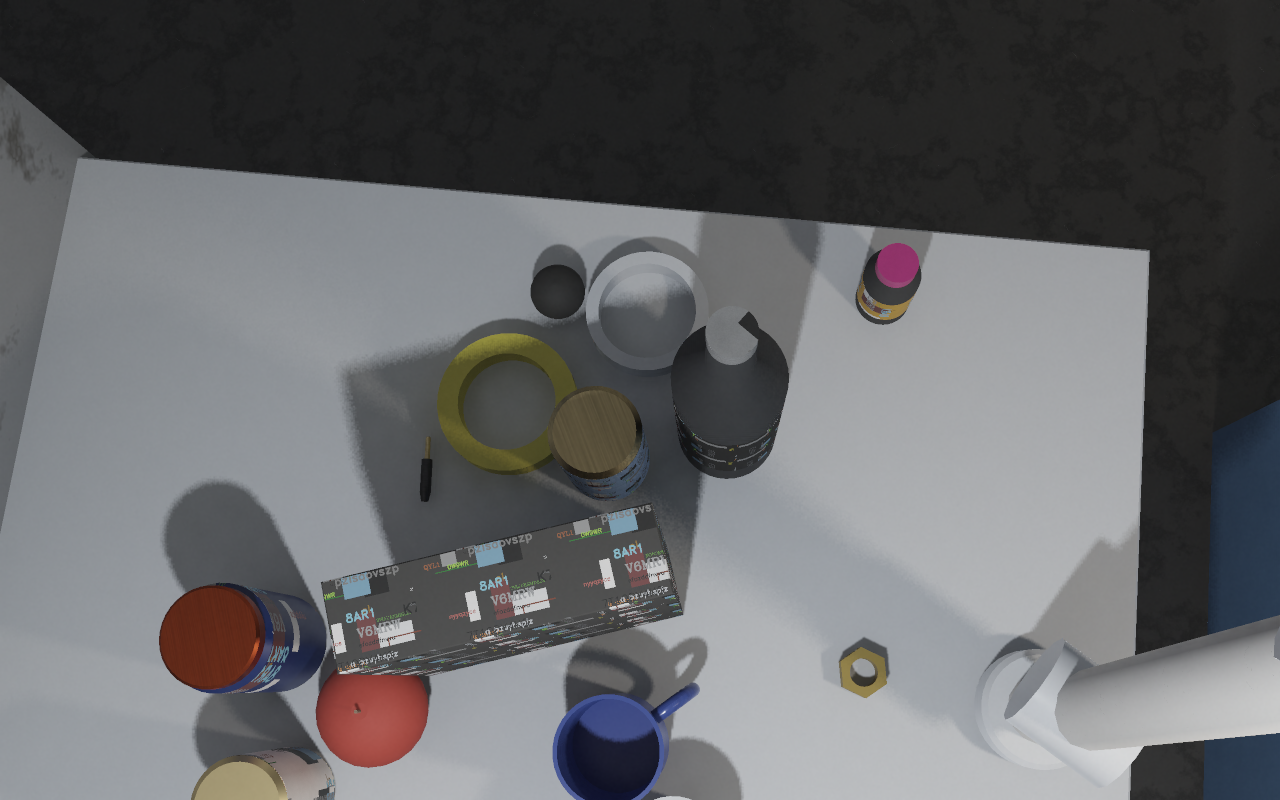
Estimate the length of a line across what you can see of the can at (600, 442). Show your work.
True size ≈ 6.3 cm
Edges: (559, 463), (641, 423)
Size in pixels = √((641 − 559)² + (463 − 423)²) = 91 px
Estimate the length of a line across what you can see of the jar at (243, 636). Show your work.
True size ≈ 7.1 cm
Edges: (243, 586), (243, 692)
Size in pixels = 692 − 586 = 106 px
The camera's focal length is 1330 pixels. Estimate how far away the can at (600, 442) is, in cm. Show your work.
Depth = focal length × true size / size in pixels = 1330 × 6.3 / 91 = 92.1 cm
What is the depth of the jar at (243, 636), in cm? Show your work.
Depth = focal length × true size / size in pixels = 1330 × 7.1 / 106 = 89.1 cm
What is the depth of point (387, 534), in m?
1.04
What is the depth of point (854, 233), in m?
1.06
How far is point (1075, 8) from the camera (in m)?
1.83
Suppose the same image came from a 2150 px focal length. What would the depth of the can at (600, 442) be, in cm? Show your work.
Depth = focal length × true size / size in pixels = 2150 × 6.3 / 91 = 148.8 cm
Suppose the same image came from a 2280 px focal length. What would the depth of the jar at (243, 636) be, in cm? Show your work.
Depth = focal length × true size / size in pixels = 2280 × 7.1 / 106 = 152.7 cm
